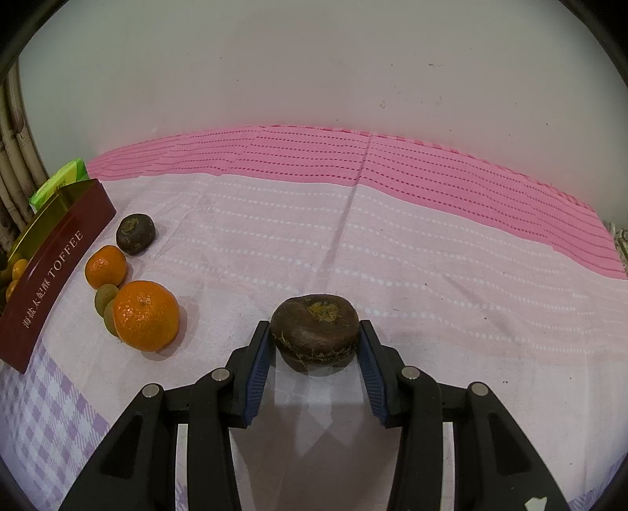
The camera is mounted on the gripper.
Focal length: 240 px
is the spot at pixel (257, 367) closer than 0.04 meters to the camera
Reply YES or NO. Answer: NO
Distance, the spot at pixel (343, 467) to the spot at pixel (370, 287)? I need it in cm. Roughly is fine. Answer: Somewhere around 10 centimeters.
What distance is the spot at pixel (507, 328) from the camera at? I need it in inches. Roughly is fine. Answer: Its depth is about 5 inches.
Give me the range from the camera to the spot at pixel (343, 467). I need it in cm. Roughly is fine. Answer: It's about 8 centimeters away.
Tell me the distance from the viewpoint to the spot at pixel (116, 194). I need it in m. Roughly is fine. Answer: I'd estimate 0.25 meters.
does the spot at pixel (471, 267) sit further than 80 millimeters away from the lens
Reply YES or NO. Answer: YES
